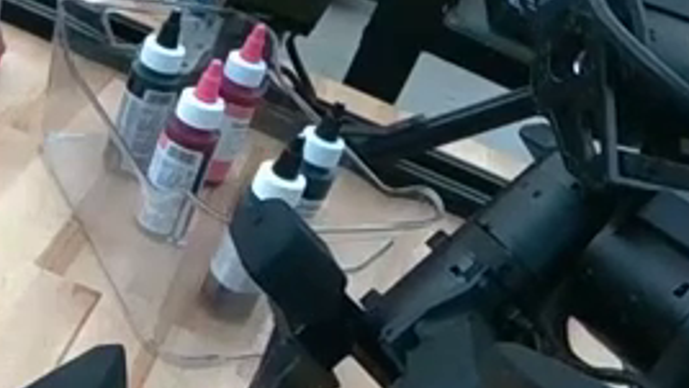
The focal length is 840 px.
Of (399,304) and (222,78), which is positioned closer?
(399,304)

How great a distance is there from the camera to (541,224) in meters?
0.353

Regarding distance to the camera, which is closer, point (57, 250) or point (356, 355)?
point (356, 355)

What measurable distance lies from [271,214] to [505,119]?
0.418 m

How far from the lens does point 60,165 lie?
529mm

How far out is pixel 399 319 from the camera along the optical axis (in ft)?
1.152

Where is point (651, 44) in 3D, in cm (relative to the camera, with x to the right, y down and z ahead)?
(11.1, -5.4, 32.5)

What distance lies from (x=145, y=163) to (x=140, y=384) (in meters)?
0.173

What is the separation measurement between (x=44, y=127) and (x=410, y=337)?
0.323 meters

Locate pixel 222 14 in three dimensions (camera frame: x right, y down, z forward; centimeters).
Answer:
(-9.3, -13.3, 61.9)

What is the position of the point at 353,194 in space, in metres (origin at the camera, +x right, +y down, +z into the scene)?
(0.005, 0.001, 0.689)

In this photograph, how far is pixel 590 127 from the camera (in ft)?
1.074

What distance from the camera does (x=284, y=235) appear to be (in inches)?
12.78

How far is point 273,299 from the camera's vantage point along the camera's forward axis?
32.7cm

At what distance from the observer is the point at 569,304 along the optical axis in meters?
0.345

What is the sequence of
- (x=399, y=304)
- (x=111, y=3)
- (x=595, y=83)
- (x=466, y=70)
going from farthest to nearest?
1. (x=466, y=70)
2. (x=111, y=3)
3. (x=399, y=304)
4. (x=595, y=83)

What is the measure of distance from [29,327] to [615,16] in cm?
31.2

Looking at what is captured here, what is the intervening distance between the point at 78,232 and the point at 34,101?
154 millimetres

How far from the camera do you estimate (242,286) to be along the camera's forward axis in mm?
481

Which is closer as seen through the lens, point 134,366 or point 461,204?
point 134,366

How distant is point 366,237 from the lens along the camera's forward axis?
2.088 ft

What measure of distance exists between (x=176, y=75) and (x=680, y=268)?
13.30 inches

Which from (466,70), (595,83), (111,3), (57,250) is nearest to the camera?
(595,83)
